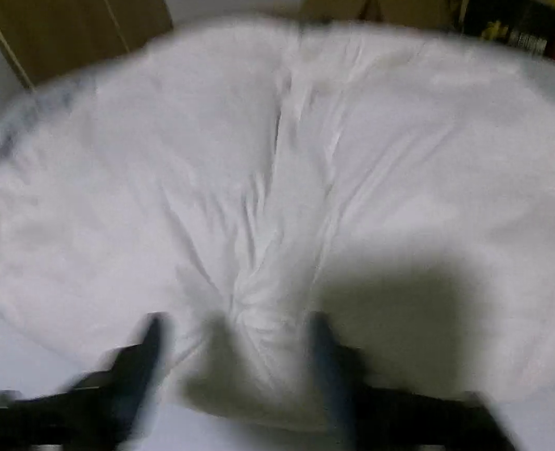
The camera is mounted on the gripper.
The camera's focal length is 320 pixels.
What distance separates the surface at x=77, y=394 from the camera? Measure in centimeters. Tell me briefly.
The depth is 5.5 cm.
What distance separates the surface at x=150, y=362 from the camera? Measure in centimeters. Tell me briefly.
The depth is 8.2 cm.
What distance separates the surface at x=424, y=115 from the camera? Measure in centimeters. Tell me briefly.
The depth is 18.3 cm.
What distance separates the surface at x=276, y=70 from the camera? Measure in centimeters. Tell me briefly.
The depth is 23.1 cm.
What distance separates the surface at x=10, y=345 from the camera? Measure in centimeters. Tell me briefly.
The depth is 16.9 cm.
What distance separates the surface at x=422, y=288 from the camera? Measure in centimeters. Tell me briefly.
The depth is 12.2 cm.
